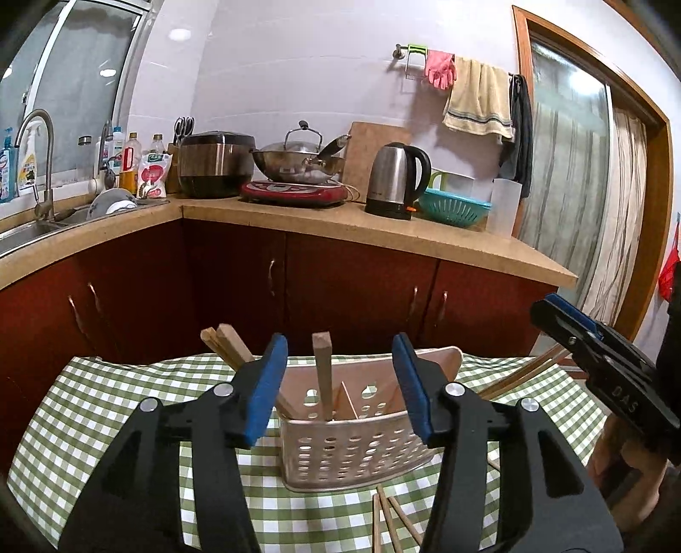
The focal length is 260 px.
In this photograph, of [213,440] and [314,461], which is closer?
[213,440]

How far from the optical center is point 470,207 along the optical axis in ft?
2.50

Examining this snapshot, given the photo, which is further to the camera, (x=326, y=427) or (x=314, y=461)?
(x=314, y=461)

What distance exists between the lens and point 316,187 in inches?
29.82

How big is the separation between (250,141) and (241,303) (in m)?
0.60

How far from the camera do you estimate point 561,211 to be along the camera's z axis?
1.10 m

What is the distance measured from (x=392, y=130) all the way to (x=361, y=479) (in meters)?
1.12

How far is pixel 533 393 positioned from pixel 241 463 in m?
0.49

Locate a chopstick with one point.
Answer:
(324, 374)

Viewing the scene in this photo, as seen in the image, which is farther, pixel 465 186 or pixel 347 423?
pixel 465 186

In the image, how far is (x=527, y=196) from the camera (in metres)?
0.83

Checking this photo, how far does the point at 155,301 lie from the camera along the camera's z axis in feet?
2.00

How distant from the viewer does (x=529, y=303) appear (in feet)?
1.82

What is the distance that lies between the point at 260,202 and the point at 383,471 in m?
0.75

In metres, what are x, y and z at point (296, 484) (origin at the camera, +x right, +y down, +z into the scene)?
(-0.045, 0.215, 0.203)

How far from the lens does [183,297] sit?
2.424 feet

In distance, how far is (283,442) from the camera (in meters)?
0.18

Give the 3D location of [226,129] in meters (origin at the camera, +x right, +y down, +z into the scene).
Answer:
(-0.589, -0.745, 1.109)
